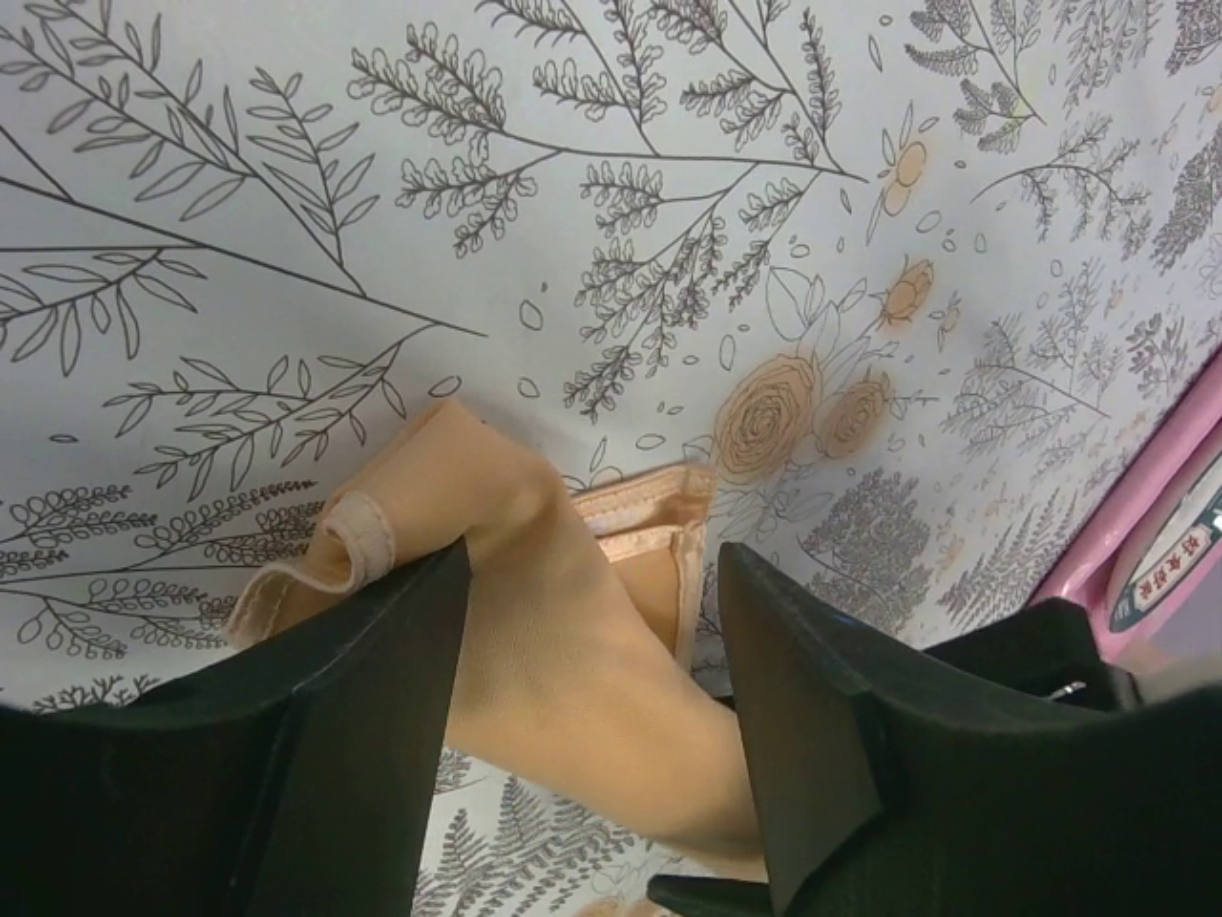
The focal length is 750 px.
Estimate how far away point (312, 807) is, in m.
0.072
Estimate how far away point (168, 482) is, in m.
0.117
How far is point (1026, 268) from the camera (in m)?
0.239
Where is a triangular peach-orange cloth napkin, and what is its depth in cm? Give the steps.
Location: (575, 698)
Opposite edges: (490, 762), (618, 484)
Size in the image = √((618 - 490)² + (762 - 484)²) = 306 px
Actual size ≈ 6.9 cm
Distance from the camera = focal length × actual size / size in the image = 750 × 6.9 / 306 = 16.9 cm
